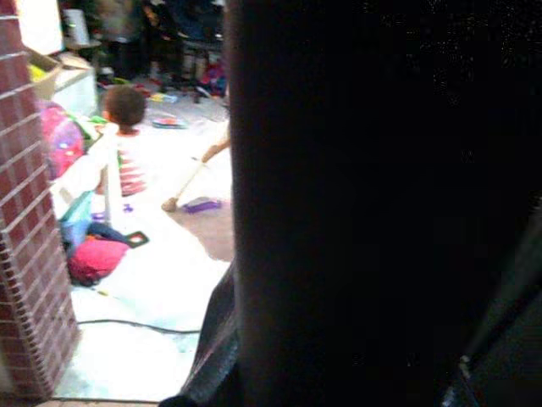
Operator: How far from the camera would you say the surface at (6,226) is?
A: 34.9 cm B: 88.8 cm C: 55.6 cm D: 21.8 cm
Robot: C
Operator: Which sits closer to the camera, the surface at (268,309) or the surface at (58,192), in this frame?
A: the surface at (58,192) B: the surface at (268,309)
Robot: B
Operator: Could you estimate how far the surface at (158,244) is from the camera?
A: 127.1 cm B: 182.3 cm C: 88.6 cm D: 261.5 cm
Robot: A
